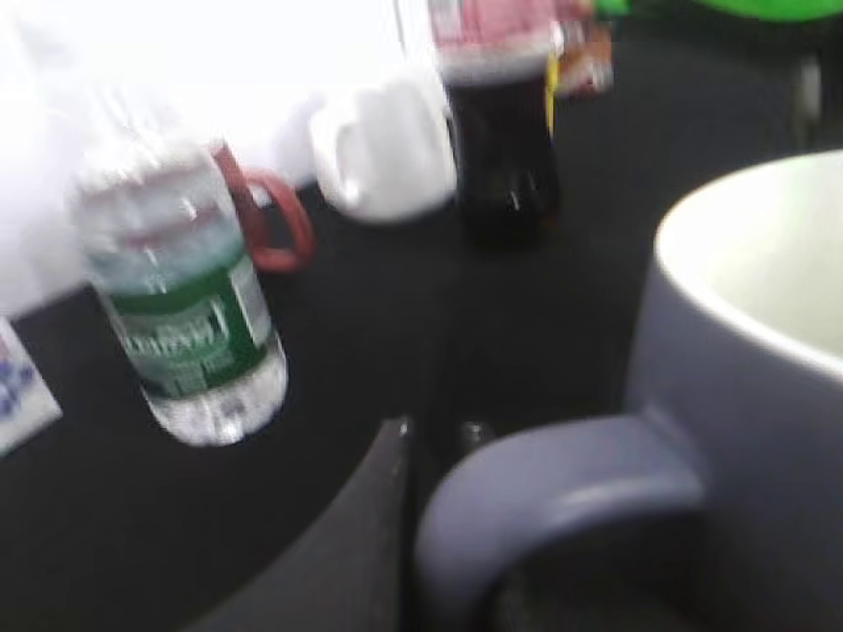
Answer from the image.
Which is horizontally closer to the left edge of the image, the bottle near (x=174, y=279) or the white mug?
=> The bottle
If you removed whichever of the bottle near (x=174, y=279) or the white mug is further left in the image, which would remain?
=> The white mug
Comparing closeness to the camera, which of these claims is accurate: the white mug is nearer or the bottle near (x=174, y=279) is nearer?
=> The bottle is nearer
Switching sharp focus from the white mug to the bottle near (x=174, y=279), should the focus distance move farther or nearer?
=> Nearer
